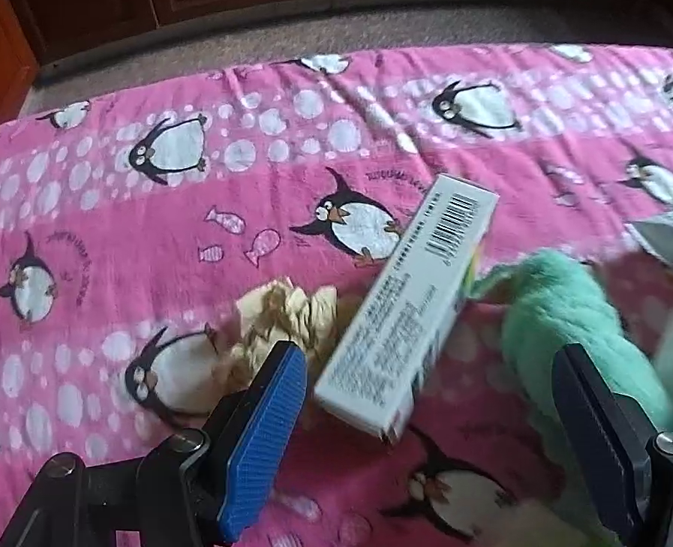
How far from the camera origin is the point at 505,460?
7.01 inches

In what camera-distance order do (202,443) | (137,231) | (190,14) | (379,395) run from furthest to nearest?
(190,14) → (137,231) → (379,395) → (202,443)

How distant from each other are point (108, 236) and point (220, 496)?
204 millimetres

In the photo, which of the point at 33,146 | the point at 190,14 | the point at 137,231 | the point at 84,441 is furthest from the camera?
the point at 190,14

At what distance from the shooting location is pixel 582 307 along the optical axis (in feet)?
0.512

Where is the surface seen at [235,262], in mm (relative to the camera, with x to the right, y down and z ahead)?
(-51, -5, 227)

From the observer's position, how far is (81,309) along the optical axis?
0.219 meters

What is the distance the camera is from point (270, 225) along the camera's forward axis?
235mm

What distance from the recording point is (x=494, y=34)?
110.8 centimetres

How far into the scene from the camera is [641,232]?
0.198 metres

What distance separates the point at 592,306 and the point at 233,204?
18.1cm

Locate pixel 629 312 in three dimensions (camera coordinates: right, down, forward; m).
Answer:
(0.148, 0.022, 0.201)

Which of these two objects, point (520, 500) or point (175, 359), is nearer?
point (520, 500)

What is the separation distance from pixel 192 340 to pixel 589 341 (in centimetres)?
16.9

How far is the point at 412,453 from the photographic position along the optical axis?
0.183 m

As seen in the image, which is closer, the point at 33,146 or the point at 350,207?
the point at 350,207

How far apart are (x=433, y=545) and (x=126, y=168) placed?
10.05 inches

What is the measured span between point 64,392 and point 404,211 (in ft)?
0.658

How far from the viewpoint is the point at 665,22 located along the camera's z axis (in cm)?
112.6

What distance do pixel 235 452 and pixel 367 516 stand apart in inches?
4.52

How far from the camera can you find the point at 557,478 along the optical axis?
171 millimetres

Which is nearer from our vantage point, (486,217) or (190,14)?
(486,217)

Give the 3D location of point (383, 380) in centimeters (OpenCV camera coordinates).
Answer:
(1.4, 3.5, 14.8)
